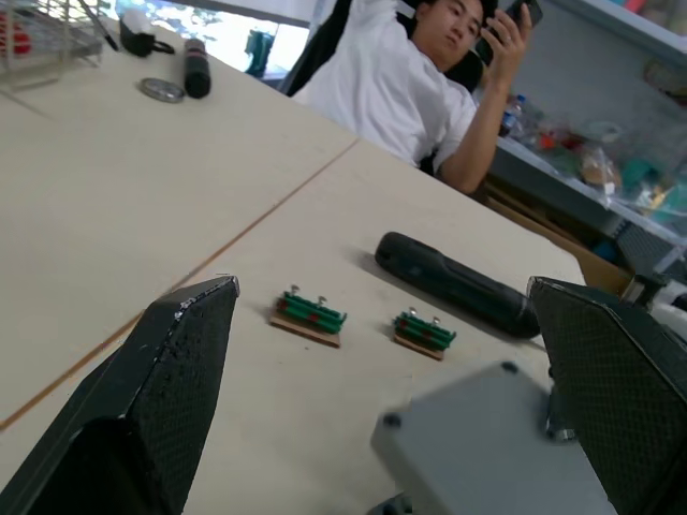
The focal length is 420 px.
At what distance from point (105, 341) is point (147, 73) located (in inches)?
16.11

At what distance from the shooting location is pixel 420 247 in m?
0.389

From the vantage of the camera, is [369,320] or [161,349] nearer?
[161,349]

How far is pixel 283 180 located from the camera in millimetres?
460

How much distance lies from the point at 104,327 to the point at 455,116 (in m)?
0.893

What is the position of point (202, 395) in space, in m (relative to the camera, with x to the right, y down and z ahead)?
(-0.027, 0.026, 0.078)

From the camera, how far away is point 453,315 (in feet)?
1.293

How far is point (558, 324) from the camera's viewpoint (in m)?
0.091

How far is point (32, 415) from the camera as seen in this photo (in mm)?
186

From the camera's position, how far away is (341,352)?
0.979ft

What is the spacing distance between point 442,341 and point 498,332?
3.86 inches

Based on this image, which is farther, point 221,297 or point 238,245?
point 238,245

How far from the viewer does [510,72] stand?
0.834 metres

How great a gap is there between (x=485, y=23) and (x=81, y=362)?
3.214 feet

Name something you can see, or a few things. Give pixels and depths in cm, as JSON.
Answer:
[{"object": "person", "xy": [413, 91], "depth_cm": 92.7}]

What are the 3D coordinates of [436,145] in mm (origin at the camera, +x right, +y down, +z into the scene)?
(213, -260, 984)

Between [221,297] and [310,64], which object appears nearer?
[221,297]

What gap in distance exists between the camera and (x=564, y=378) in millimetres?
88
